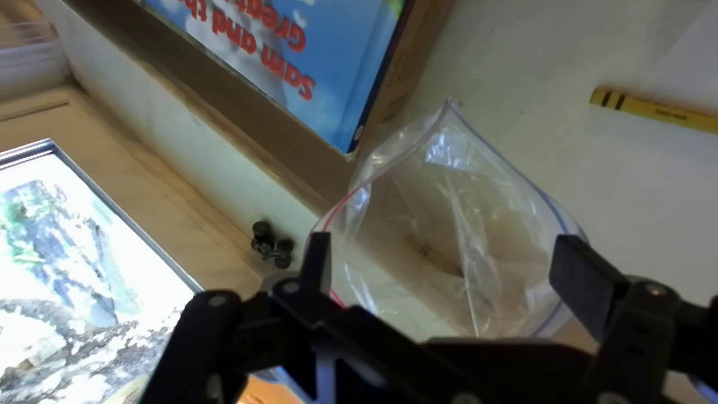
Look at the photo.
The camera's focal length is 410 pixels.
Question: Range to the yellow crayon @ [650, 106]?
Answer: about 0.205m

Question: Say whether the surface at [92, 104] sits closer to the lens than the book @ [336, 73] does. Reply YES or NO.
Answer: NO

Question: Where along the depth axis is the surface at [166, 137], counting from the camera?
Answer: about 0.361m

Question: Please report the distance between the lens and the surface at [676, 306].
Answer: about 0.108m

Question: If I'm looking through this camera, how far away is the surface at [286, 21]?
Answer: about 0.239m

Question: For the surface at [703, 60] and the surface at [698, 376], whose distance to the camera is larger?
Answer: the surface at [703, 60]

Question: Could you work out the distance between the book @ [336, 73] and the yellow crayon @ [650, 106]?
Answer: about 0.163m

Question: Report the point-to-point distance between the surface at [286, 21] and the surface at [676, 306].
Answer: about 0.225m

